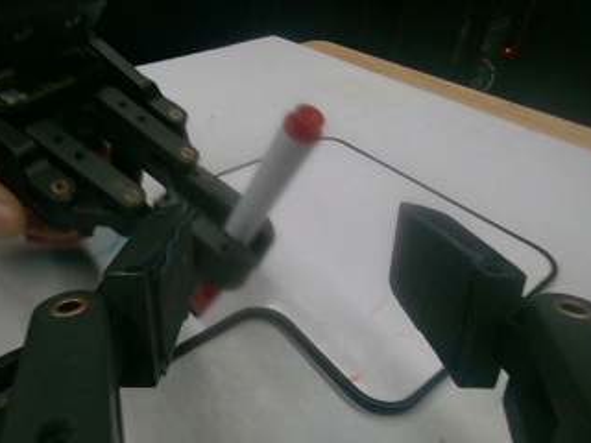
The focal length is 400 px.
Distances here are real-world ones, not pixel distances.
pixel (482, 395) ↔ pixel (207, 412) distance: 4.7 in.
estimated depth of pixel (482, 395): 7.2 in.
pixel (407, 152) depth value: 13.9 in.
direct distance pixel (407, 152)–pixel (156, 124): 9.7 in.
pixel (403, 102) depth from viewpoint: 17.1 in.
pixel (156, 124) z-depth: 6.4 in.
